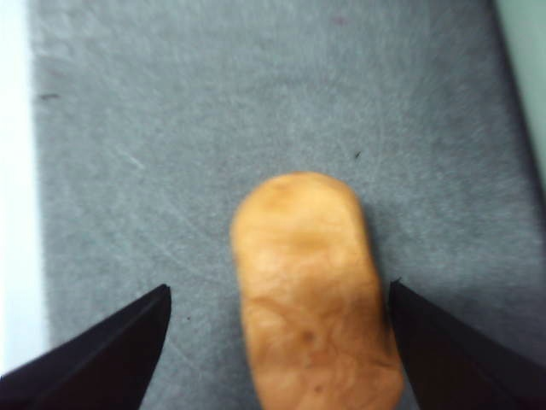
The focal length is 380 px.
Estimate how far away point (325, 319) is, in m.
0.12
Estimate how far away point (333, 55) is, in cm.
18.3
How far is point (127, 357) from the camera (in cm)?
9.4
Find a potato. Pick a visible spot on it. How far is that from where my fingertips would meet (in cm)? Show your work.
Where the fingertips would meet: pixel (282, 296), depth ≈ 12.3 cm
Potato: pixel (321, 348), depth ≈ 11.8 cm
Ahead = object depth - fingertip depth = 11.8 - 12.3 = -0.5 cm
Right of the fingertips ≈ 1.2 cm
Down from the fingertips ≈ 1.5 cm
Straight-line distance = sqrt(ahead^2 + right^2 + down^2) = sqrt((-0.5)^2 + 1.2^2 + 1.5^2) = 2.0 cm
